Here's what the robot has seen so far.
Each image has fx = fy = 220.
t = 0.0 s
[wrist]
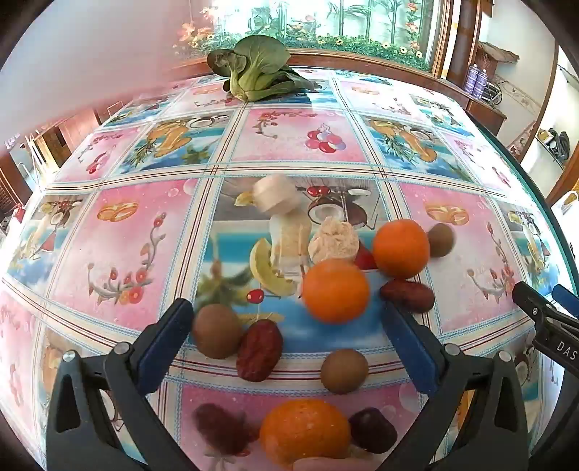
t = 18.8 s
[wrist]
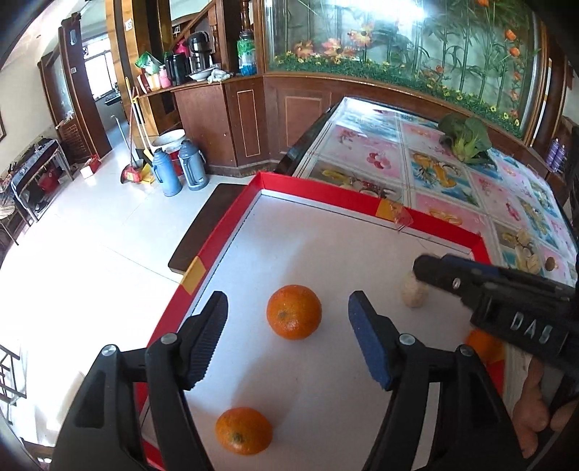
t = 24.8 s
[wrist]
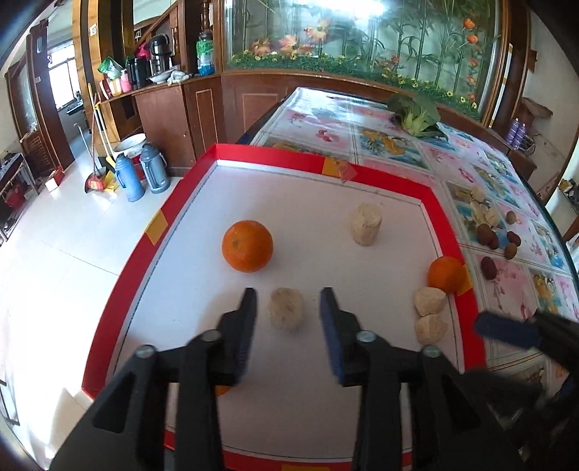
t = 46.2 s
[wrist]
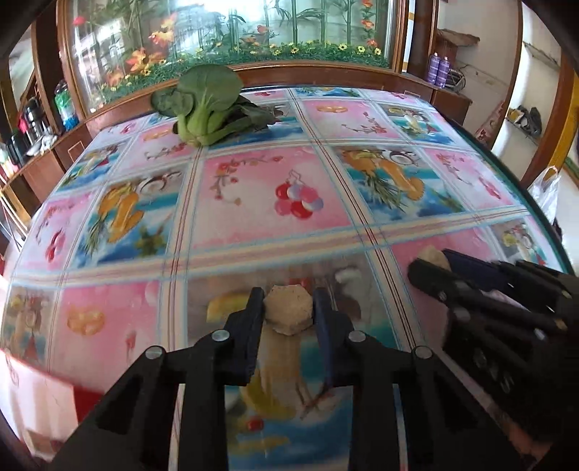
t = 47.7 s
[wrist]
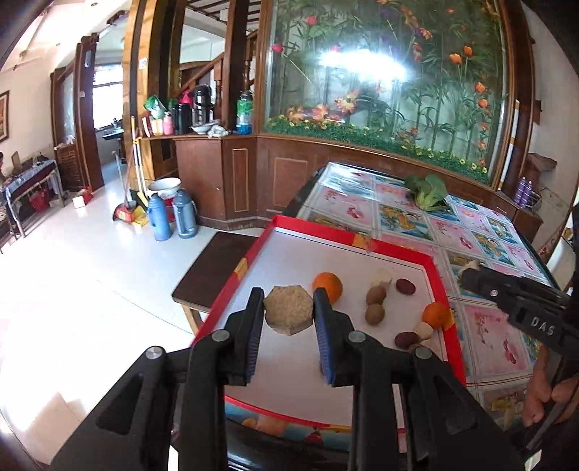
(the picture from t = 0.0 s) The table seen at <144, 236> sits 0.136 m from the camera.
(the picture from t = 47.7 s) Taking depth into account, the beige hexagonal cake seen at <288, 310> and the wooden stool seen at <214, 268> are 0.595 m apart.
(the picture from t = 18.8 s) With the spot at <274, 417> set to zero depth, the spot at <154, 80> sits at 0.961 m.
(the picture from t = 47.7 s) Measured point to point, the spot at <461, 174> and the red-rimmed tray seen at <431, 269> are 1.375 m apart.
